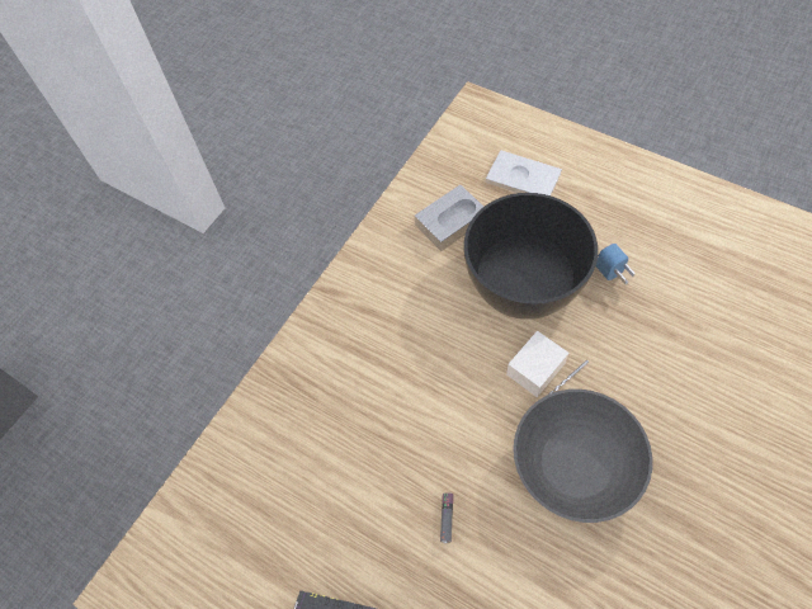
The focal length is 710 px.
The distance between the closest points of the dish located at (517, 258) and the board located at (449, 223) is 0.02 meters.
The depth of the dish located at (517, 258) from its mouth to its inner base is 0.06 meters.
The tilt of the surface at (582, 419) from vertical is 50°.
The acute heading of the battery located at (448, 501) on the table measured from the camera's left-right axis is 85°.
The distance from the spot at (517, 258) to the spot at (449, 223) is 0.09 meters.
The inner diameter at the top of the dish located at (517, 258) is 0.13 meters.
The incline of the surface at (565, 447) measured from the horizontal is 0°.
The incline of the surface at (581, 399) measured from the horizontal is 60°.
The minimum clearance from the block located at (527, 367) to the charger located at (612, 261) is 0.11 meters.
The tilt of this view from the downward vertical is 29°.
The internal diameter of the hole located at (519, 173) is 0.02 meters.
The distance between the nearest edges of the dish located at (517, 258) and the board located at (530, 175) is 0.05 meters.
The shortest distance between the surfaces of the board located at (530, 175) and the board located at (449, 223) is 0.03 meters.
